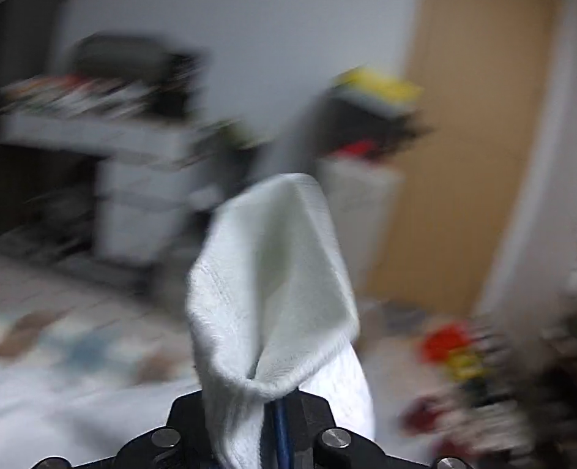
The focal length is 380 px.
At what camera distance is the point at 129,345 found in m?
0.524

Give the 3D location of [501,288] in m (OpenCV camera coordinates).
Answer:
(1.208, 0.276, 1.865)

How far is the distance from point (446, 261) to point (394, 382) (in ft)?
2.907

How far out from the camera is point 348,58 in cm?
166.3

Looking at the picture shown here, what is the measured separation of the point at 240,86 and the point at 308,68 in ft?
1.096

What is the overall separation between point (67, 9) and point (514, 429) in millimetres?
2840

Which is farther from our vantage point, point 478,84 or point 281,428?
point 478,84

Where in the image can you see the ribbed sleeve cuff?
(277, 294)

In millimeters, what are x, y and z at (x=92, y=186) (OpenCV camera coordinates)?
(-830, -218, 1443)

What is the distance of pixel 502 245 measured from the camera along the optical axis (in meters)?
1.903

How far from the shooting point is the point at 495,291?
1.908 metres

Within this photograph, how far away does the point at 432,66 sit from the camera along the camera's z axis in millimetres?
1662

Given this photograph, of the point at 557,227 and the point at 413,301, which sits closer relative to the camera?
the point at 557,227

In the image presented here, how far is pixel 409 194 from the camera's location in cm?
185.3

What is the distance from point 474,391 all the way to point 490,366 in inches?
11.00

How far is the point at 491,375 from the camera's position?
138.0 cm

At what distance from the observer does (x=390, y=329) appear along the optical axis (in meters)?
1.709

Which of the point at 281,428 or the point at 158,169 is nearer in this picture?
the point at 281,428
